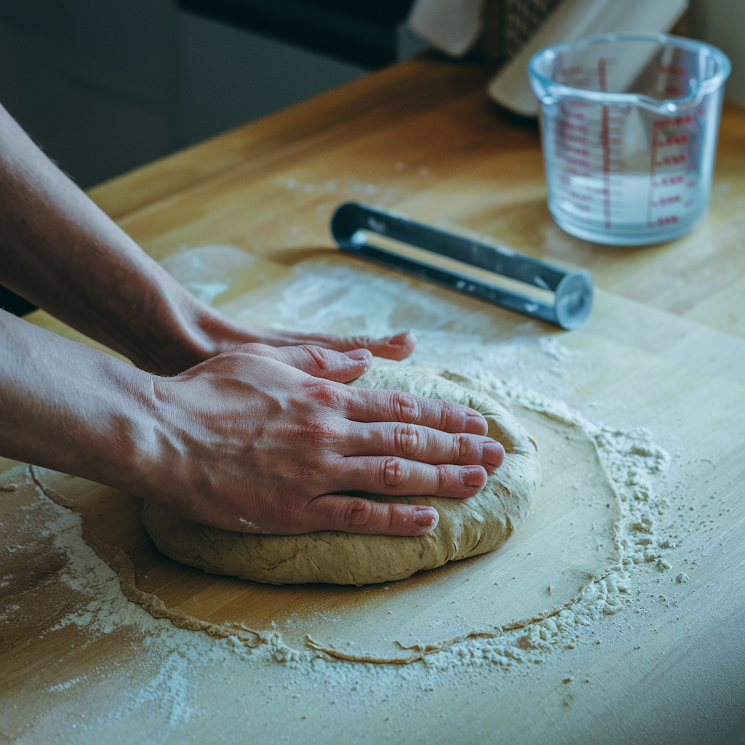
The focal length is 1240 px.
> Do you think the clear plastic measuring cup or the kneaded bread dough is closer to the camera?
The kneaded bread dough.
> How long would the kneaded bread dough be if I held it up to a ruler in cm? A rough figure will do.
Around 19 centimeters.
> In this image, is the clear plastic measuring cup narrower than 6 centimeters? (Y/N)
N.
